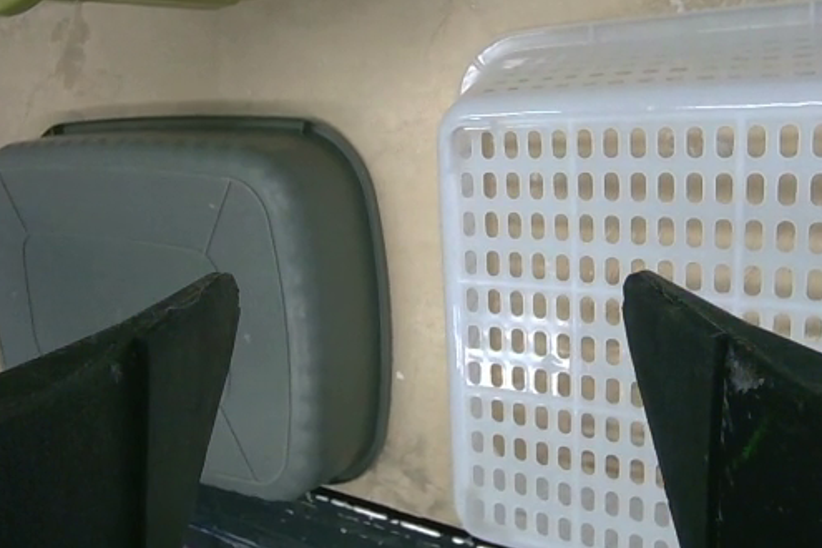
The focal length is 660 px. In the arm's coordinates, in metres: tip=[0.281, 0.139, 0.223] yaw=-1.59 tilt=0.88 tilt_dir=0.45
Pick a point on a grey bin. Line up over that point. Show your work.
Grey bin: at (108, 213)
Going straight down, the gripper lands at: (569, 222)
Error right in the image ≈ -0.318 m
Error up in the image ≈ -0.021 m
Image right, in the arm's axes = (cos(yaw), sin(yaw)) = (cos(-1.59), sin(-1.59)) = (-0.019, -1.000)
Image up, in the arm's axes = (-sin(yaw), cos(yaw)) = (1.000, -0.019)
Move = error right × image right + error up × image up = -0.318 × (-0.019, -1.000) + (-0.021) × (1.000, -0.019) = (-0.015, 0.318) m
Goal = tip + move = (0.281, 0.139) + (-0.015, 0.318) = (0.266, 0.457) m
Distance to move = √((-0.015)² + 0.318²) = 0.318 m
Lined up to begin with (within 0.02 m)? 0.318 ≥ 0.02, so no
